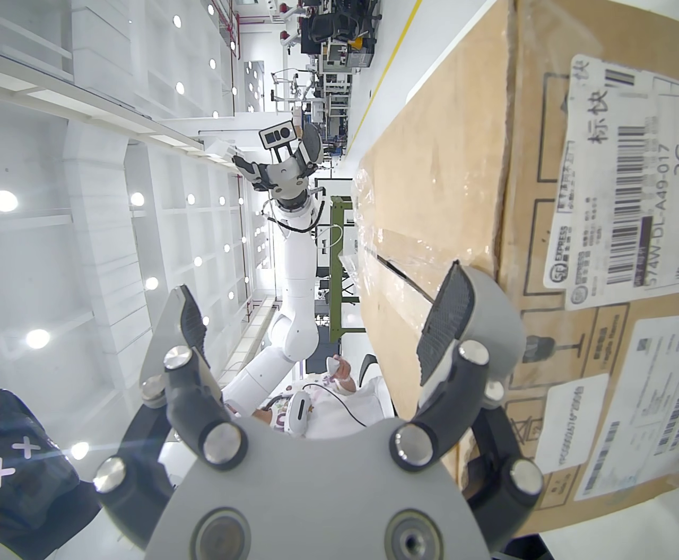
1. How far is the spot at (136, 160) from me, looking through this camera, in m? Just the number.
4.432
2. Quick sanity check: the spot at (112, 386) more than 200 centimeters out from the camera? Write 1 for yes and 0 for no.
1
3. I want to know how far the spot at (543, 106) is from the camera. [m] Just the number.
0.070
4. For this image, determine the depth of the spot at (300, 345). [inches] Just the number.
24.5
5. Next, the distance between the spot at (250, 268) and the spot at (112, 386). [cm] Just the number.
421.9
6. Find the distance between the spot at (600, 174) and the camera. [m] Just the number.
0.074
